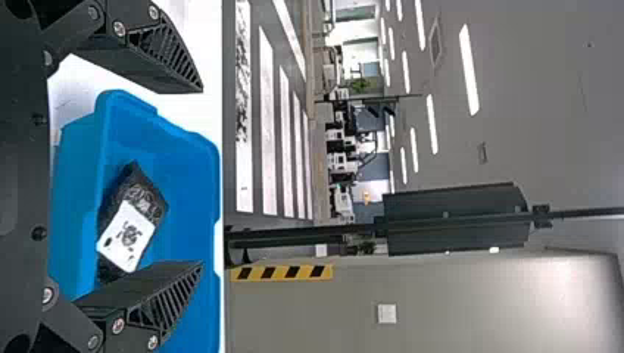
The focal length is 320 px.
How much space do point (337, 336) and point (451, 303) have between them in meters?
0.828

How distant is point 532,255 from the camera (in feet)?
7.535

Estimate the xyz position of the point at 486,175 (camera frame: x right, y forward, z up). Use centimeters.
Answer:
(223.3, 419.8, -1.0)

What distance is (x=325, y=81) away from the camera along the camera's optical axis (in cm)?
815.2

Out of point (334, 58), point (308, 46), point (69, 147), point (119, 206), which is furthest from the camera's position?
point (334, 58)

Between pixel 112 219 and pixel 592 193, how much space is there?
296.3 cm

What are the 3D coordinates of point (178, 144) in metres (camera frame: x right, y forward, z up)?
(-0.192, 0.444, 0.042)

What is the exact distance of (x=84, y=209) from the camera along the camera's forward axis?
274 millimetres

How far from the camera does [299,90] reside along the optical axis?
5996 millimetres

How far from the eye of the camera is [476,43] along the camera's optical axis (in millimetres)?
4216

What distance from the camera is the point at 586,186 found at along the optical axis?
235.4cm

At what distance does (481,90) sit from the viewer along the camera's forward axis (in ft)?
13.601

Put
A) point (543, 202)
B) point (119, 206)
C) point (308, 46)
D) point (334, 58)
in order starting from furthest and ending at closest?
point (334, 58) → point (308, 46) → point (543, 202) → point (119, 206)

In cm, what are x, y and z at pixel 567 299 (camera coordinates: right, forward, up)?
(166.6, 211.0, -82.9)

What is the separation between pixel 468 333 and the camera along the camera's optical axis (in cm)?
216.8

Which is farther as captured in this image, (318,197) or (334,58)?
(334,58)

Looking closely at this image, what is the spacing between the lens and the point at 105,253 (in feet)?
1.067

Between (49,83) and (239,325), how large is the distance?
241.9 cm

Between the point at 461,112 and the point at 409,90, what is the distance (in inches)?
116.33

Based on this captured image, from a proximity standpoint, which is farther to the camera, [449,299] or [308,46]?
[308,46]

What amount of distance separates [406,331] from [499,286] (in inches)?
28.03

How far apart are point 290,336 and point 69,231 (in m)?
2.328

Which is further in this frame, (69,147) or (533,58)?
(533,58)
